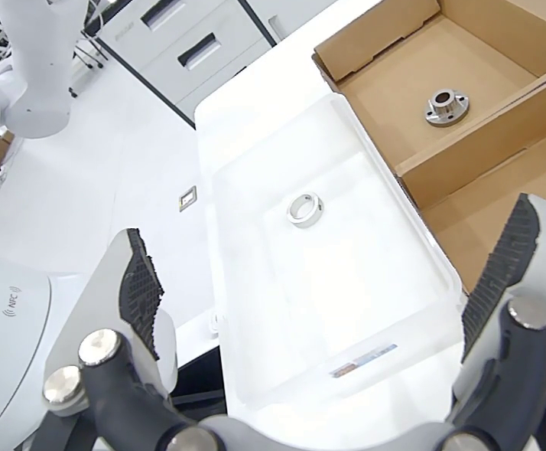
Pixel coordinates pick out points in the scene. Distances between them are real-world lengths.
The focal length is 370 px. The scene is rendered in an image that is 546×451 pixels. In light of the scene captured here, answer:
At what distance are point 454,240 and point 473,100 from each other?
7.63 inches

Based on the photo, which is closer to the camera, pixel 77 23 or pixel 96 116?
pixel 77 23

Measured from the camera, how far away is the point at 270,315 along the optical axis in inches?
17.74

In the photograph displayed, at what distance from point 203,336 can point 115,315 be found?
35.60 inches

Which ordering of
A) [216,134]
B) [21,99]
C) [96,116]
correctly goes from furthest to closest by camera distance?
[96,116]
[216,134]
[21,99]

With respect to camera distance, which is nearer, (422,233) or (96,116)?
(422,233)

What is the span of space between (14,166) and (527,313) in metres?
5.192

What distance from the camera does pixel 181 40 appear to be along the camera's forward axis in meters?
1.037

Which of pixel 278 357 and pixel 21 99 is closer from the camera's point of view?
pixel 278 357

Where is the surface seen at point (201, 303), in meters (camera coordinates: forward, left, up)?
(1.605, 0.304, -0.321)

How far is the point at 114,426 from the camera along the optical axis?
0.235 ft

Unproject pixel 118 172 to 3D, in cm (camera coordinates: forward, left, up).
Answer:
(275.8, 109.1, 37.0)

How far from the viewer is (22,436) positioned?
441 millimetres

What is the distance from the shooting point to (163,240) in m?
2.001

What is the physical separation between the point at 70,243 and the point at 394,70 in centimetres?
255.9

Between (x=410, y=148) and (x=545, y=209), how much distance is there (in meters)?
0.383

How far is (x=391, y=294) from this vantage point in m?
0.366

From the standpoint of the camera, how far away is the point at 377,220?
41.9 cm

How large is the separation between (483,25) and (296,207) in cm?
35.6

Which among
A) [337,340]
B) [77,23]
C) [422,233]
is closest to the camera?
[422,233]

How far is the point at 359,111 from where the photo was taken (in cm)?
53.1

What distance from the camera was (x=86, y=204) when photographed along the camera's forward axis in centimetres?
277.3

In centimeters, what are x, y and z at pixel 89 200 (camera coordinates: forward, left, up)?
(278.6, 128.7, 17.8)
